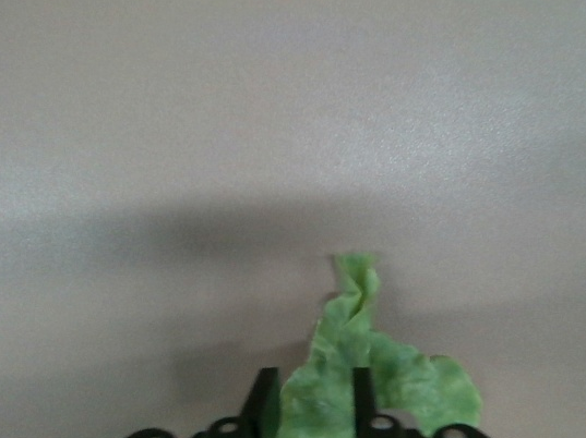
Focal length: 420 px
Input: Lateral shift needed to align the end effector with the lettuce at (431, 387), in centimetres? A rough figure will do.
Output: My estimate is 5 centimetres right.
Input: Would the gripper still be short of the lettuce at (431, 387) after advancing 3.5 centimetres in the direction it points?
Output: no
